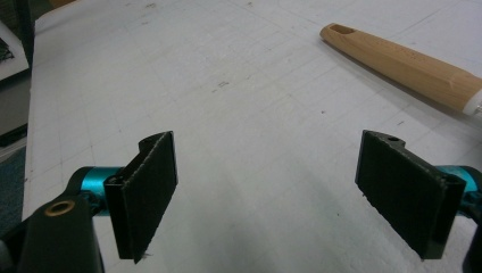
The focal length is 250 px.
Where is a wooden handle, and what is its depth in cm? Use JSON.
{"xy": [443, 82], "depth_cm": 13.6}
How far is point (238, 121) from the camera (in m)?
0.174
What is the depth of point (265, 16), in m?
0.261
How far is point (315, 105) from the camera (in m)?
0.169
